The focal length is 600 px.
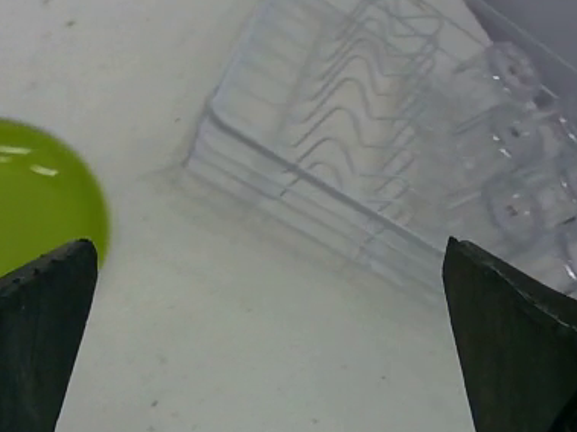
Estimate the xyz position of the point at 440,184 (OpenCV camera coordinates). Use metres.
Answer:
(0.159, -0.033, 0.618)

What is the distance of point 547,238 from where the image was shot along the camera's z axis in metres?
0.506

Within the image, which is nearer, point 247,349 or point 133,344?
point 133,344

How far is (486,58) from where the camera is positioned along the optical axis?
563 millimetres

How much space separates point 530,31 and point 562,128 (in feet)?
0.876

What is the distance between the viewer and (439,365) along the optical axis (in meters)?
0.526

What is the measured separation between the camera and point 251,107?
0.542 meters

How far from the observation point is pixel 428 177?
614 millimetres

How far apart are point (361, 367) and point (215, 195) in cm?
18.4

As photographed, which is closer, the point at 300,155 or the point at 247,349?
the point at 247,349

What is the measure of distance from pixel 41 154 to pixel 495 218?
0.344m

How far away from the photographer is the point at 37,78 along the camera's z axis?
1.489 feet

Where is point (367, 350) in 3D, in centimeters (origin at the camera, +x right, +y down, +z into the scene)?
(6.6, 11.1, 49.8)

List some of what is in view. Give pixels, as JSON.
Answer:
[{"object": "wire plate holder", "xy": [355, 76]}]

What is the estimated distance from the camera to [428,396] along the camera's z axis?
0.508 m

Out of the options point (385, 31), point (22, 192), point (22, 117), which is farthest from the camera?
point (385, 31)

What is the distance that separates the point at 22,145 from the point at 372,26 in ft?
1.370

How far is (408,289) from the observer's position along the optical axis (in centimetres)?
54.3
